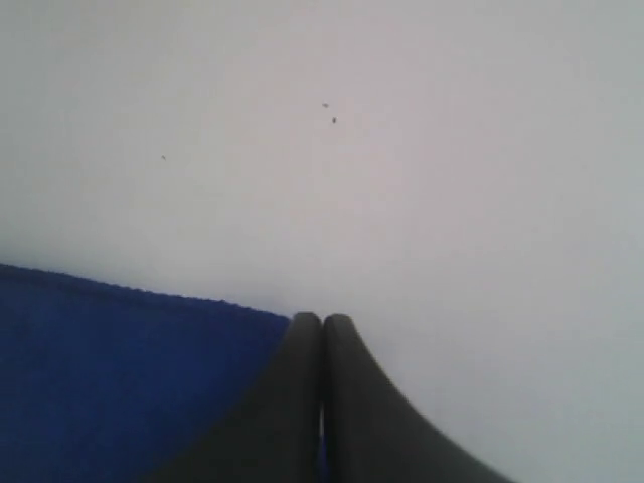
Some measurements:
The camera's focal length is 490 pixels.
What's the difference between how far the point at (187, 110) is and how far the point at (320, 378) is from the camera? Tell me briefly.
Around 8.4 cm deeper.

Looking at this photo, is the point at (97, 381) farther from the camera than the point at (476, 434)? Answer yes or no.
Yes.

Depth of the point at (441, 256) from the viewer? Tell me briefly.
I'd estimate 14.4 cm.

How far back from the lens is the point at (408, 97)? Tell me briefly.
That's 16.0 cm.

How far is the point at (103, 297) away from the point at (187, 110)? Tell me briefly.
Around 7.1 cm.

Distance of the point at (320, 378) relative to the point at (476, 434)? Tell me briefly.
Roughly 5.9 cm in a straight line.

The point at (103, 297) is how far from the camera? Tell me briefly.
I'd say 16.6 cm.

